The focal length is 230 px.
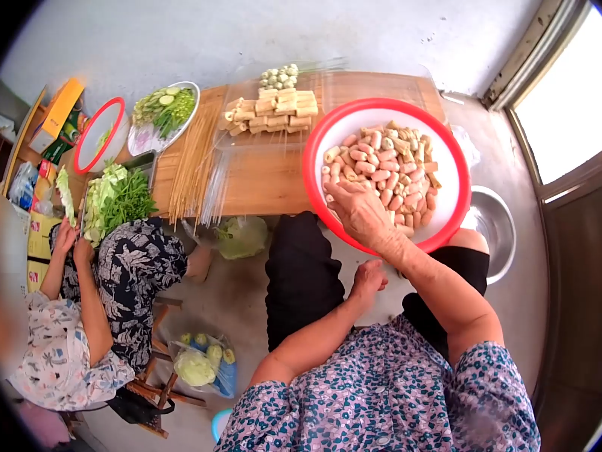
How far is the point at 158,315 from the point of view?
85.9 cm

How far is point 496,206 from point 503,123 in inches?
26.53

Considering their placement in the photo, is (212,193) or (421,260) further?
(212,193)

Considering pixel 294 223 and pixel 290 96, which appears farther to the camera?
pixel 290 96

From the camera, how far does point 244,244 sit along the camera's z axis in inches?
32.14

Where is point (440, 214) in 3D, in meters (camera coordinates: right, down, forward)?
(0.334, -0.027, 0.486)

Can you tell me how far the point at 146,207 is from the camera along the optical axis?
56.3cm

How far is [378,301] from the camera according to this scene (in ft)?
2.671

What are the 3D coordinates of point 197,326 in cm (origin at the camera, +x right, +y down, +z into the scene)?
(-44.0, 41.9, 84.0)

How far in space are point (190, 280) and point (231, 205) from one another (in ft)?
1.643

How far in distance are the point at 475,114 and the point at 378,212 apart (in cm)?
115.1

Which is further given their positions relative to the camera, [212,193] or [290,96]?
[212,193]

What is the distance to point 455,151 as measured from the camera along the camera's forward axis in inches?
16.48

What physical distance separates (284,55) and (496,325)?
1.102 m

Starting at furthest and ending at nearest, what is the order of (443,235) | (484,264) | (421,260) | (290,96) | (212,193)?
(212,193) → (290,96) → (443,235) → (484,264) → (421,260)

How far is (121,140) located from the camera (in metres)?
0.672

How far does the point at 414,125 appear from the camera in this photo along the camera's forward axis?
0.507 meters

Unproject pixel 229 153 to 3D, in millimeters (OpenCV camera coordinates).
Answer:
(-210, -211, 632)

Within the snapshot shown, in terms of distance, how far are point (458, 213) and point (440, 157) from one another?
17.6 centimetres

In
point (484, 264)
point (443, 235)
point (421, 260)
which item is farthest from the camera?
point (443, 235)

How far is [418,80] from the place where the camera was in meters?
0.594

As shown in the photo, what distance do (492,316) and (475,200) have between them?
662 mm

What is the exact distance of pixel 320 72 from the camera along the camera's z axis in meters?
0.587
